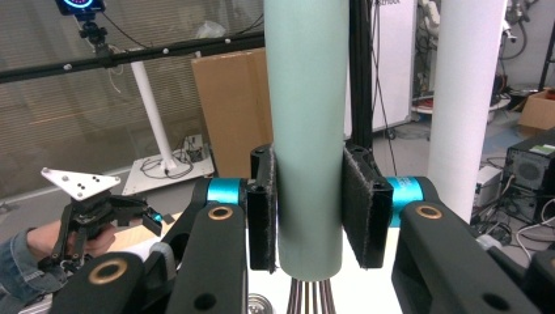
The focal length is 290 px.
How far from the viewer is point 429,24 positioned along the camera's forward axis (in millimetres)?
2213

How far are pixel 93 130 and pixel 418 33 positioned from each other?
2.853 meters

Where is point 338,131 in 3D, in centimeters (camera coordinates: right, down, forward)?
(1.9, -0.8, 9.1)

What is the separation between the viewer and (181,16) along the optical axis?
2190 millimetres

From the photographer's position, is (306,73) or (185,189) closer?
(306,73)

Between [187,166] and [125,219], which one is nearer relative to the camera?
[125,219]

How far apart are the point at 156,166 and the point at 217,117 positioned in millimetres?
831

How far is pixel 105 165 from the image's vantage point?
2517 mm

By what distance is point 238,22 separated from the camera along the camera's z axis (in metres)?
2.357

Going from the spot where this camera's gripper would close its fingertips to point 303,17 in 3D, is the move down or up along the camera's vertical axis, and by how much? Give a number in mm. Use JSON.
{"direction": "up", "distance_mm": 44}

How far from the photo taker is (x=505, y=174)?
135.8cm

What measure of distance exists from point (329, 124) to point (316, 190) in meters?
0.022

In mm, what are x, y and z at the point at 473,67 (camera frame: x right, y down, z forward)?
(71, -32, 103)

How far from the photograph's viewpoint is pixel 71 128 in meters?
2.331

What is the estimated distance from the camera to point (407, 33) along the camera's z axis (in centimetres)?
216.3

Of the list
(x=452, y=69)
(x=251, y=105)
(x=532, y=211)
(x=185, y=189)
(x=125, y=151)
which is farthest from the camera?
(x=125, y=151)

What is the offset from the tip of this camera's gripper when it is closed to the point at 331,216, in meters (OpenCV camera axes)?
(0.010, 0.014, -0.015)

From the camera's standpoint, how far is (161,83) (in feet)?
7.761

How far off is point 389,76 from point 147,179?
2.052m

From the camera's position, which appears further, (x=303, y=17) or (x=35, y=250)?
(x=35, y=250)

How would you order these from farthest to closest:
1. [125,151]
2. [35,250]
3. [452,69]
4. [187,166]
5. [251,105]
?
[125,151] > [187,166] > [251,105] > [35,250] > [452,69]

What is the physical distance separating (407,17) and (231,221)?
8.205 feet

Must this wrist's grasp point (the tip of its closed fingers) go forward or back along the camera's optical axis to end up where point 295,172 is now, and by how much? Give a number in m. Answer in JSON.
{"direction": "back", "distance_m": 0.021}

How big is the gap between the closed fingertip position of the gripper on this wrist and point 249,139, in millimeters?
1922

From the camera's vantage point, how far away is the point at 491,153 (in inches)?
76.84

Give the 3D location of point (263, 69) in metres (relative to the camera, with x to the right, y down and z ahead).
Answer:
(-0.092, -0.565, 1.862)

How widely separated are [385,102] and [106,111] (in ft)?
7.644
